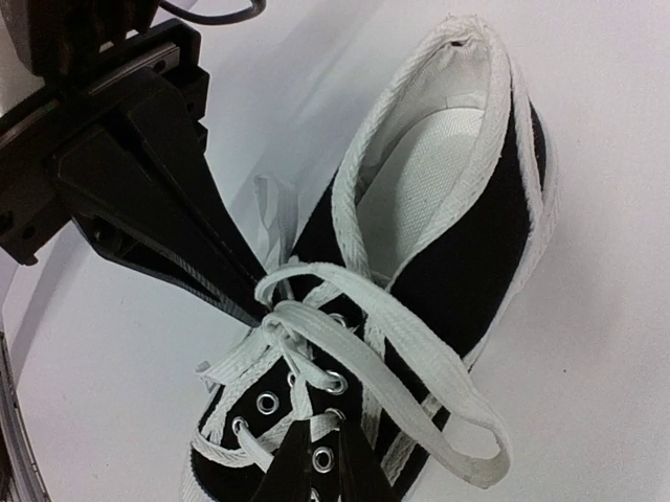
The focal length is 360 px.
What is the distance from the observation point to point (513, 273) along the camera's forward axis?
93 millimetres

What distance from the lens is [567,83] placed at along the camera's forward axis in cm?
15.4

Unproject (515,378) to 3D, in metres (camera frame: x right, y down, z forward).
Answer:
(0.074, 0.050, 0.123)

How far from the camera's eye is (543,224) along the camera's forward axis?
0.341ft

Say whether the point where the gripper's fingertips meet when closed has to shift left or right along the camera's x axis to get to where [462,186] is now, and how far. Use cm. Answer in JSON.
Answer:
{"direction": "right", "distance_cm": 3.3}

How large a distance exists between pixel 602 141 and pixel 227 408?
0.684ft

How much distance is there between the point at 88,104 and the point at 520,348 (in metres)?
0.175

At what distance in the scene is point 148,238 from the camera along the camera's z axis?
0.092 metres

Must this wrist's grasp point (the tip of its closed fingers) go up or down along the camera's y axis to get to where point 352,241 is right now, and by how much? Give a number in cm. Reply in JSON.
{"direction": "up", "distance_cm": 5.5}

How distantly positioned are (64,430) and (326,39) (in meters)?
0.413

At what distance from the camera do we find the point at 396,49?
0.717ft

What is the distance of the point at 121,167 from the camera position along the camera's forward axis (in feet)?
0.285

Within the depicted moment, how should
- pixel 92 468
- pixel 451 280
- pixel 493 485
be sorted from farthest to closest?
1. pixel 92 468
2. pixel 493 485
3. pixel 451 280

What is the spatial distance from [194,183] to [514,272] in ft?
0.314

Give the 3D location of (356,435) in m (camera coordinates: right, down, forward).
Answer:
(0.007, 0.045, 0.081)

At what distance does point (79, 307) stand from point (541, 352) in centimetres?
36.0

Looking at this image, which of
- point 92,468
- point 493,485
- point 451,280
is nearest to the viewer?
point 451,280

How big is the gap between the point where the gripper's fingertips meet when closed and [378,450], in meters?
0.016

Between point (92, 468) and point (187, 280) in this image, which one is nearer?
point (187, 280)

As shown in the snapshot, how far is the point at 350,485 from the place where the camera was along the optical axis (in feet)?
0.205

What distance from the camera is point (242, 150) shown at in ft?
0.810

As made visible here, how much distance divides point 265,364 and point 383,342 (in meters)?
0.053

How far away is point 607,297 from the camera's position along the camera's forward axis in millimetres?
116

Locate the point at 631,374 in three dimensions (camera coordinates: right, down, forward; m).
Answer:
(0.119, 0.048, 0.101)

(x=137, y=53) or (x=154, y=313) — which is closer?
(x=137, y=53)

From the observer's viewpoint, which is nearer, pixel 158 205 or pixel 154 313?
pixel 158 205

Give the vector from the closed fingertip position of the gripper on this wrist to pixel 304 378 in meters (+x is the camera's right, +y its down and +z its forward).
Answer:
(-0.006, -0.014, 0.011)
